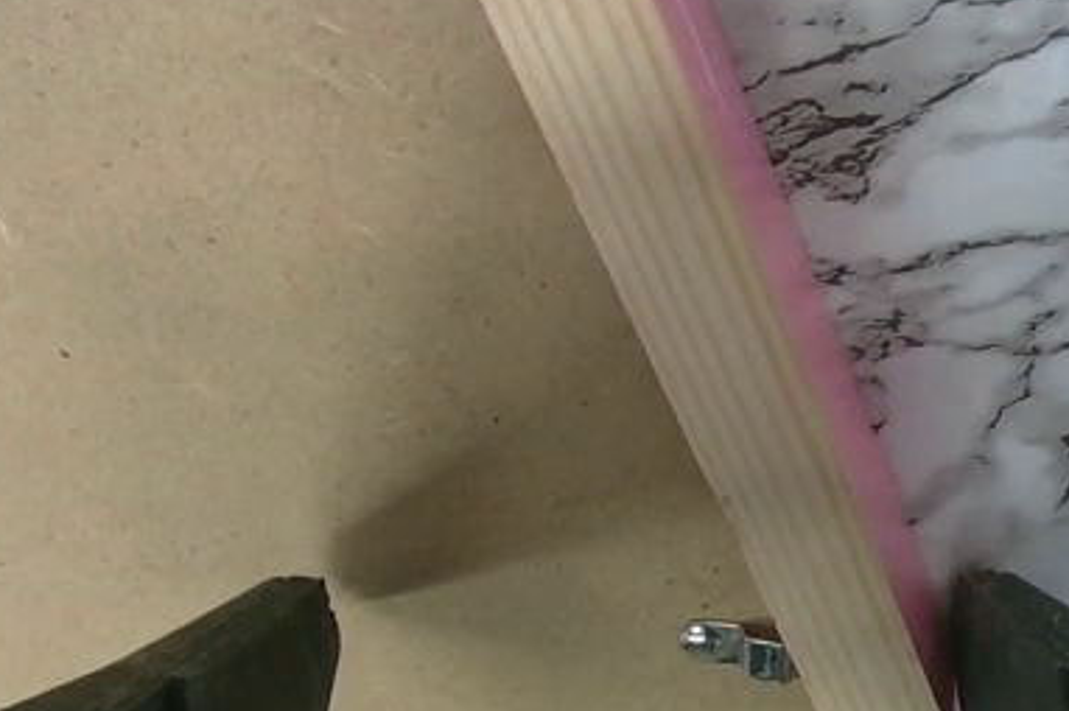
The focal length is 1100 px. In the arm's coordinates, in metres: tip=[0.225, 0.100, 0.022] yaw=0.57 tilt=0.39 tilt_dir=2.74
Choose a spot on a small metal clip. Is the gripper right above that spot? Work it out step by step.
Small metal clip: at (748, 645)
Spot straight below the gripper: (647, 584)
Error right in the picture ≈ 0.013 m
Error up in the picture ≈ -0.009 m
Picture right, in the arm's axes = (cos(yaw), sin(yaw)) = (cos(0.57), sin(0.57)) = (0.842, 0.540)
Picture up, in the arm's axes = (-sin(yaw), cos(yaw)) = (-0.540, 0.842)
Move = error right × picture right + error up × picture up = 0.013 × (0.842, 0.540) + (-0.009) × (-0.540, 0.842) = (0.016, -0.001) m
New position = tip + move = (0.225, 0.100) + (0.016, -0.001) = (0.241, 0.099) m
Length of the move = √(0.016² + (-0.001)²) = 0.016 m
Lined up (within 0.02 m)? 0.016 < 0.02, so yes
